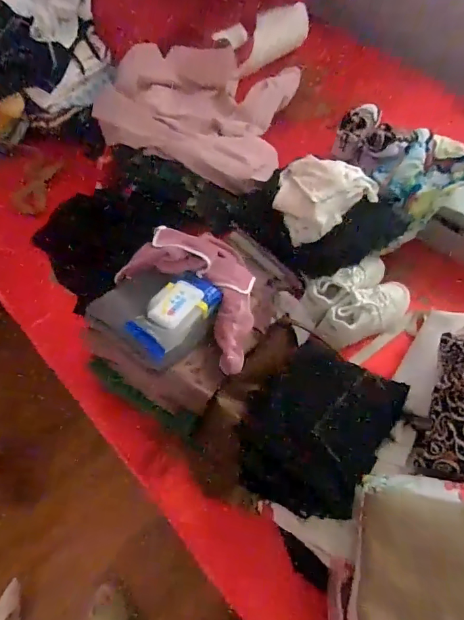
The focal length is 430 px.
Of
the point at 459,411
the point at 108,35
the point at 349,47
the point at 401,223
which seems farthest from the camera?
the point at 349,47

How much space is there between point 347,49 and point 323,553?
171.7cm

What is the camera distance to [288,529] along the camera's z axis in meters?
0.762

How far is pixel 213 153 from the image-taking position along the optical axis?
1.227m

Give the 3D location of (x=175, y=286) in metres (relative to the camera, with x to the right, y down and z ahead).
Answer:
(-0.108, -0.044, 0.807)

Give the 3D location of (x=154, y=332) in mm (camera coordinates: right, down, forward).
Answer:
(-136, 39, 754)

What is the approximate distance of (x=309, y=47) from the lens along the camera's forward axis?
5.373ft

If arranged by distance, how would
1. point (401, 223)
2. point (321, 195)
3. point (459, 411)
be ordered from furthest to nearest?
point (401, 223) → point (321, 195) → point (459, 411)

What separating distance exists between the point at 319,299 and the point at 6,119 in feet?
3.497

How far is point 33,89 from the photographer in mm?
1265

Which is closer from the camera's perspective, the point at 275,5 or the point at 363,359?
the point at 363,359

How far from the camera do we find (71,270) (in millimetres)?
1217

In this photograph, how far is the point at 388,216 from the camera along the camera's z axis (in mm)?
1127

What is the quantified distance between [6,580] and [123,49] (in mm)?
1553

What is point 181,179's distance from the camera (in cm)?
120.7

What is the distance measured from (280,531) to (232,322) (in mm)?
385

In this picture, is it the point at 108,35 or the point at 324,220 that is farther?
the point at 108,35

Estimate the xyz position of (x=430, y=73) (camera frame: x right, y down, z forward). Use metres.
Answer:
(0.730, -0.870, 1.572)

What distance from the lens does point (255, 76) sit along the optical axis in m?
1.501

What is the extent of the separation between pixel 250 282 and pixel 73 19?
3.305 feet

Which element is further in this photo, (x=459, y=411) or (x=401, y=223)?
(x=401, y=223)

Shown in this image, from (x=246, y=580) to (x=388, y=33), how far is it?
1.768 metres

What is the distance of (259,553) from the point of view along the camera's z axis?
765 millimetres
